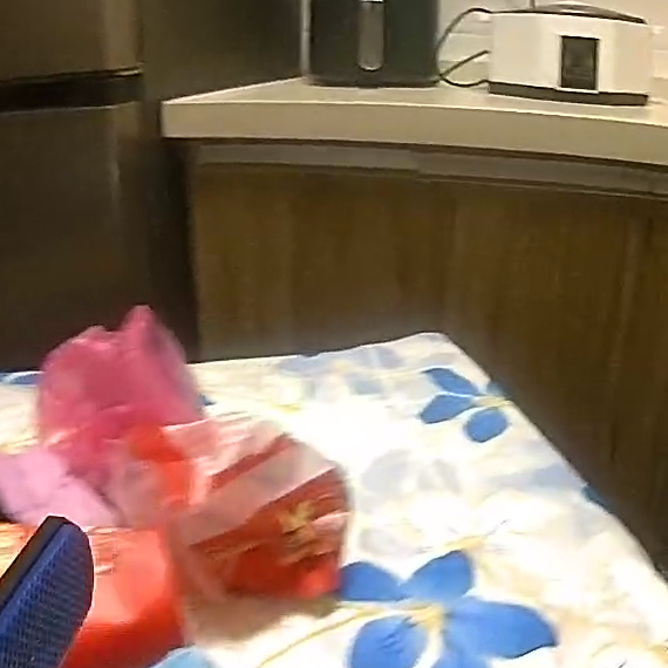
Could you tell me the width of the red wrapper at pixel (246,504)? approx. 3.7 inches
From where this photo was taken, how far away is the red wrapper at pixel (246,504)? approx. 10.3 inches
